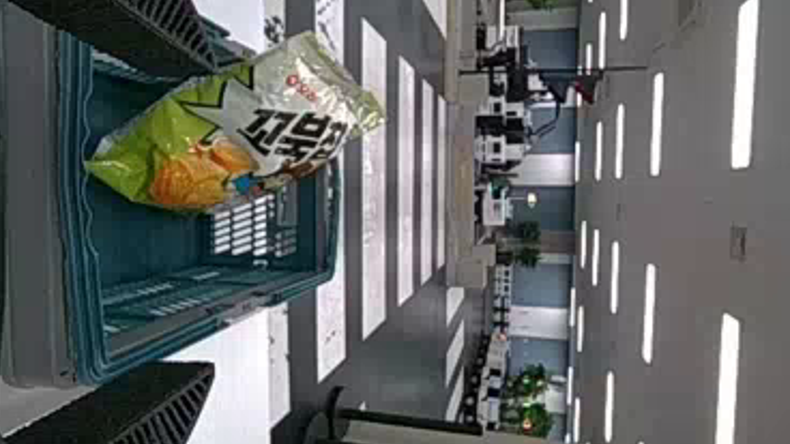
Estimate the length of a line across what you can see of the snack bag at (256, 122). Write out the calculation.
True size ≈ 21.1 cm
Edge pixels: (118, 192), (348, 77)
Size in the image = √((348 - 118)² + (192 - 77)²) = 257 px
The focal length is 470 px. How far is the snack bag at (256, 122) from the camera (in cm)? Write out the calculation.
Depth = focal length · true size / size in the image = 470 · 21.1 / 257 = 38.6 cm
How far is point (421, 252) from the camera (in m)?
5.132
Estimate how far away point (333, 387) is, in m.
2.835
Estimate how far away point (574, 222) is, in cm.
1310.2
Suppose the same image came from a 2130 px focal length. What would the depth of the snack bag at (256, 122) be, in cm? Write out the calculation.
Depth = focal length · true size / size in the image = 2130 · 21.1 / 257 = 174.9 cm
